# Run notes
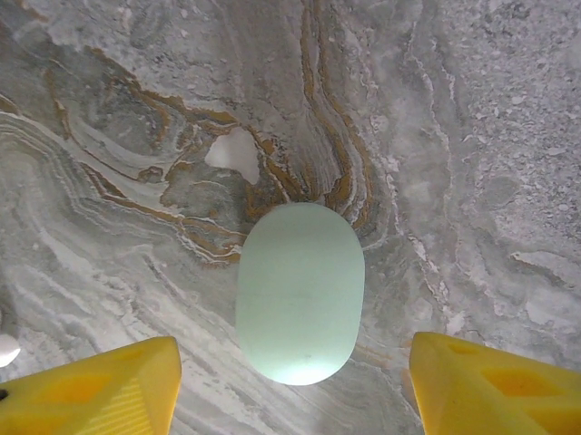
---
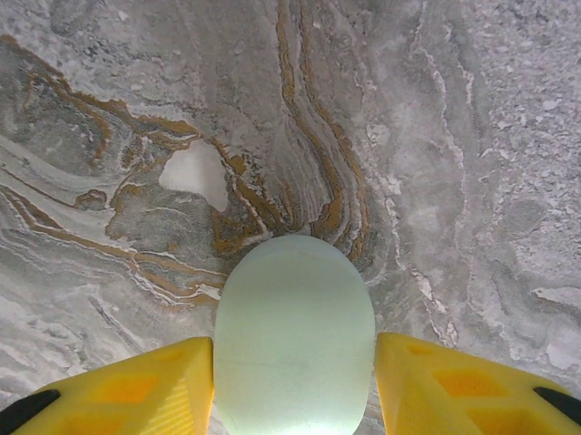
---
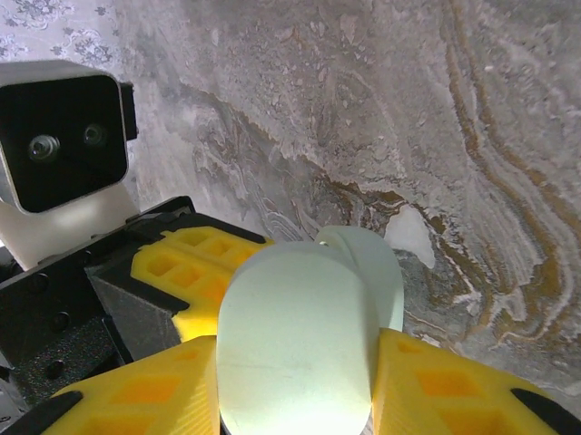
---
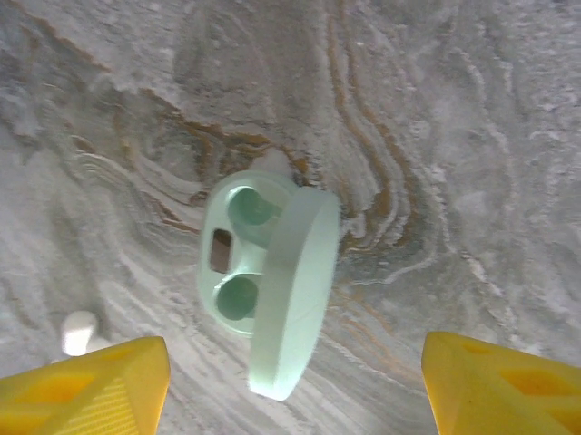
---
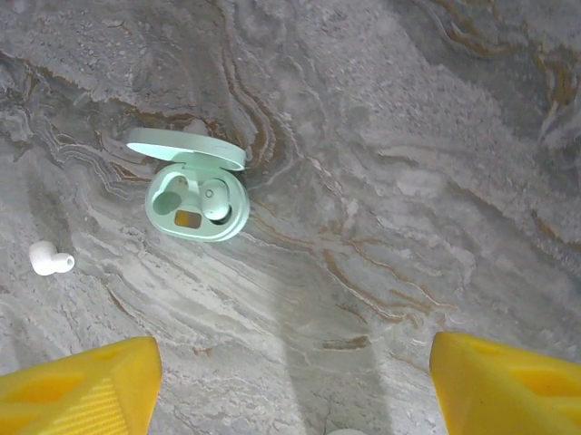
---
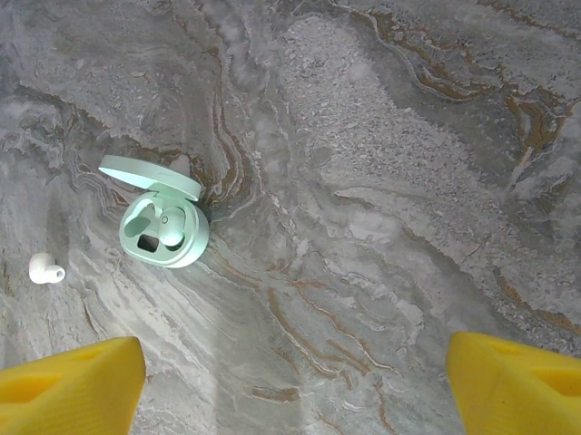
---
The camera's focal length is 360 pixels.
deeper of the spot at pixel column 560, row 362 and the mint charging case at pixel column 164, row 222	mint charging case at pixel column 164, row 222
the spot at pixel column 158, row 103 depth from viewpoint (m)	0.261
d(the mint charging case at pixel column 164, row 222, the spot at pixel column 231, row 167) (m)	0.053
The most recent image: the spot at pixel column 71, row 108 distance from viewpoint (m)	0.302
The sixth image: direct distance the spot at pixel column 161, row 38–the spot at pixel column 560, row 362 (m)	0.315
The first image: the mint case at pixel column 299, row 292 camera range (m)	0.107
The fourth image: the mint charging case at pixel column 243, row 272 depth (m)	0.125
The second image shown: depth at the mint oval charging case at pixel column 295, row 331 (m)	0.086
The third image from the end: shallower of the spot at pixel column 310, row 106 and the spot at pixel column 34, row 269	spot at pixel column 310, row 106
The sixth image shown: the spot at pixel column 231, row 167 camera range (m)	0.217
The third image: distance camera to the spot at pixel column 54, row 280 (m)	0.118
